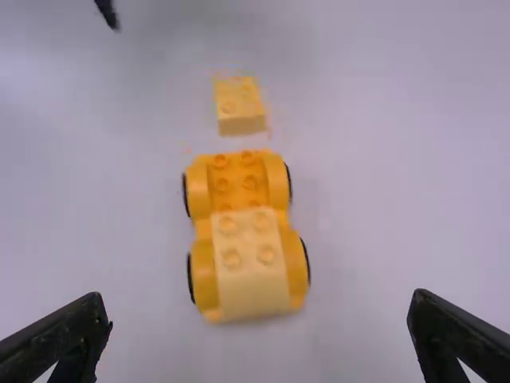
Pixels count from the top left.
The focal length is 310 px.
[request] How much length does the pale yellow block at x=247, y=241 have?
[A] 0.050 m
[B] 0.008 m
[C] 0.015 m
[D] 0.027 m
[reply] A
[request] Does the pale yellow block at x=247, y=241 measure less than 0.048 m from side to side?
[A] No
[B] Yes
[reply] B
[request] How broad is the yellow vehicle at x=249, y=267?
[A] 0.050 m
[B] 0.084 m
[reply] A
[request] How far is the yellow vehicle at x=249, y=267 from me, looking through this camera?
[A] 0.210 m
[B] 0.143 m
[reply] B
